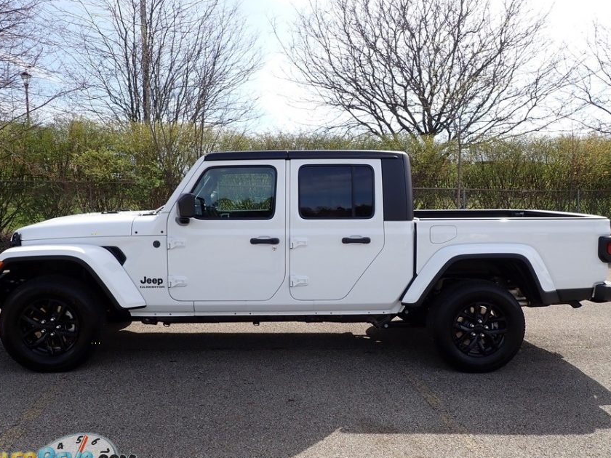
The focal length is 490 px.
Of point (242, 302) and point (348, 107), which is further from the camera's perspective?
point (348, 107)

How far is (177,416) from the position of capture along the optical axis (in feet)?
11.8

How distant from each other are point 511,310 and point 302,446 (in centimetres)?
232

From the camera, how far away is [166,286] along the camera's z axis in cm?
440

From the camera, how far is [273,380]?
4.30 metres

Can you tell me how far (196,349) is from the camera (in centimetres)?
514

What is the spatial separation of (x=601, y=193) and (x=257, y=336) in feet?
33.6

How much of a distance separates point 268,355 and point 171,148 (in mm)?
8710

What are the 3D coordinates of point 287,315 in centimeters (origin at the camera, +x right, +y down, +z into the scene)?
(-17, 80, 452)

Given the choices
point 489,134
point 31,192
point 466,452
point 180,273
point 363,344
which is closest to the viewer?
point 466,452

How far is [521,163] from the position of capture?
12.8 meters

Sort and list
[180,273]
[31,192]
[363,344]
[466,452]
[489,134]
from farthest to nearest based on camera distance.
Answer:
[489,134] > [31,192] > [363,344] > [180,273] > [466,452]

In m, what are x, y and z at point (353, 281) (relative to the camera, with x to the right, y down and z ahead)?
(0.44, 0.48, 4.47)

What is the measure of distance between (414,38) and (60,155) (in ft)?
41.9

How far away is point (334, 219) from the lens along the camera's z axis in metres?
4.51

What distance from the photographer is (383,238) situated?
175 inches

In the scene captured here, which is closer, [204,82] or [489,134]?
[204,82]

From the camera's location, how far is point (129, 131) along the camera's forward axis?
12.9 meters

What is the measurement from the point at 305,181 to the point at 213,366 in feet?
6.40

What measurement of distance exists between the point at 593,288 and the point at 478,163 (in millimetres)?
9096

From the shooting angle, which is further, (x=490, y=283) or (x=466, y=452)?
(x=490, y=283)

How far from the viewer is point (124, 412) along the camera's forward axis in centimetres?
363

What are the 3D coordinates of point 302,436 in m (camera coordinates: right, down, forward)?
(-0.02, 1.42, 3.32)
